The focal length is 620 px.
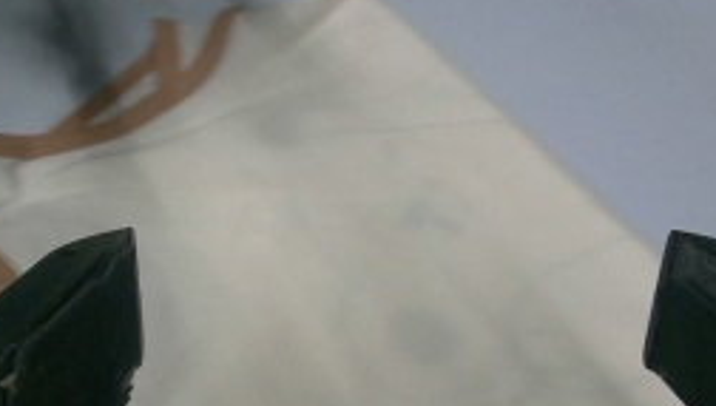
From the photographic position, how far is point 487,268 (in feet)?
0.754

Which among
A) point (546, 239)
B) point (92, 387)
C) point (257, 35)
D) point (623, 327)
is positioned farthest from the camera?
point (257, 35)

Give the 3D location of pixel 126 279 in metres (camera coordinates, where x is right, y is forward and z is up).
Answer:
(-0.033, 0.087, -0.011)

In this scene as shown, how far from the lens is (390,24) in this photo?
1.065 feet

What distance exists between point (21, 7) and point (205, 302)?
0.225m

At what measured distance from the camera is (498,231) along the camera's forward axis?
24.1 centimetres

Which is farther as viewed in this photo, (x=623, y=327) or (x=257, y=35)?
(x=257, y=35)

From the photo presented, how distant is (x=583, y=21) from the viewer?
0.331m

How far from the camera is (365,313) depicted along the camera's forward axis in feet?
0.710

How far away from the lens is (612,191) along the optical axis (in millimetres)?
256

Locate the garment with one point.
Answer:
(356, 273)

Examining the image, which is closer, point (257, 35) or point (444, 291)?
point (444, 291)

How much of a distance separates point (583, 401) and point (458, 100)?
14.5cm

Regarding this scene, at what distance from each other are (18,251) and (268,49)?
15.1 cm

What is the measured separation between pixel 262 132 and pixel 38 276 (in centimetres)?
20.1

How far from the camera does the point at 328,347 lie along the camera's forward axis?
0.208 meters

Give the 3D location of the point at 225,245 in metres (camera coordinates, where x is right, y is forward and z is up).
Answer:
(-0.051, 0.234, -0.016)

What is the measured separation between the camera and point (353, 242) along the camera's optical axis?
23.6 centimetres
